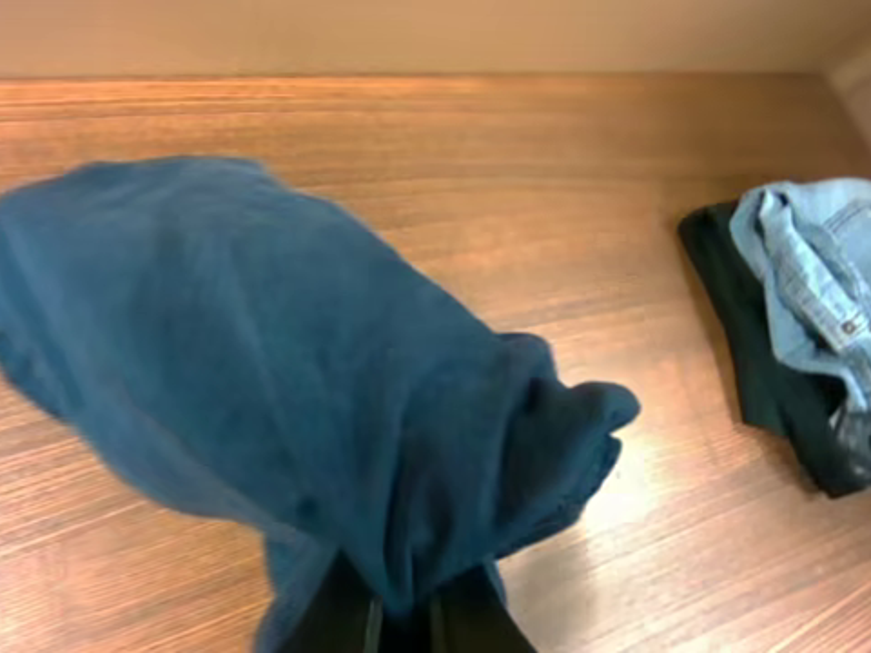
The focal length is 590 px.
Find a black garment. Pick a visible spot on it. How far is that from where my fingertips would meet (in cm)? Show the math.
Where the fingertips would meet: at (407, 536), depth ≈ 9.5 cm
Black garment: at (788, 399), depth ≈ 47.7 cm
Ahead = object depth − fingertip depth = 47.7 − 9.5 = 38.2 cm
Right of the fingertips ≈ 30.8 cm
Down from the fingertips ≈ 2.5 cm
Distance = √(ahead² + right² + down²) = √(38.2² + 30.8² + 2.5²) = 49.1 cm
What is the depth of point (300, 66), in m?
0.446
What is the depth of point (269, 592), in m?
0.313
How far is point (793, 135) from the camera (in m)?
0.678
